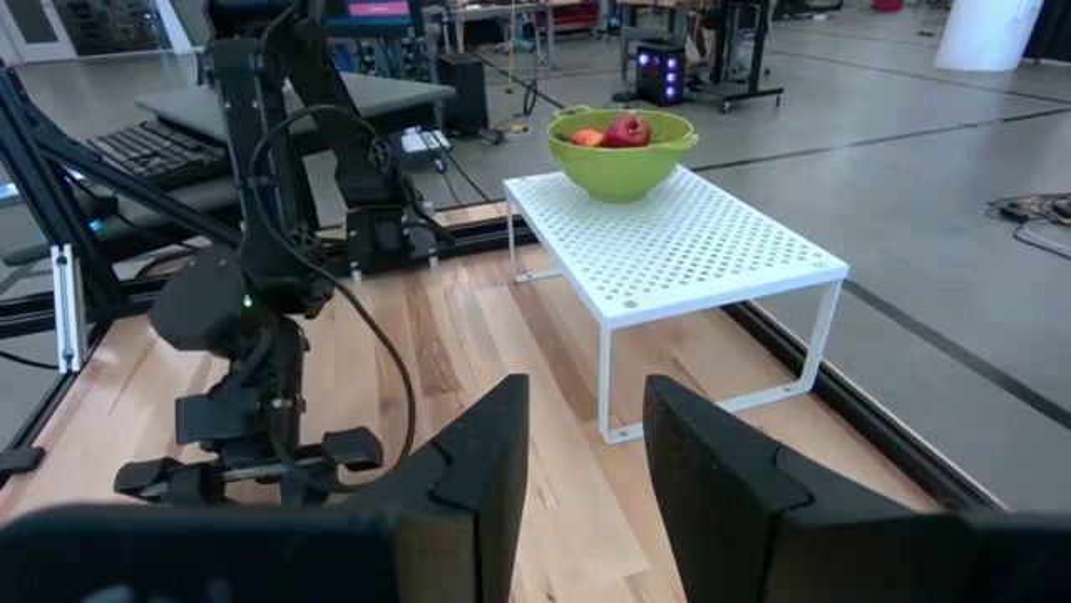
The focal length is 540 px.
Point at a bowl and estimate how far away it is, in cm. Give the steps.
Pixel: (614, 173)
Edge pixels: (553, 151), (680, 159)
Size in pixels = sqrt((680 - 553)^2 + (159 - 151)^2) = 127 px
True size ≈ 12.5 cm
Depth = focal length * true size / size in pixels = 540 * 12.5 / 127 = 53.1 cm
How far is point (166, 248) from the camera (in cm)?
83.8
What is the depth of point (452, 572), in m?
0.05
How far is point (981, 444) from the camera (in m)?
1.63
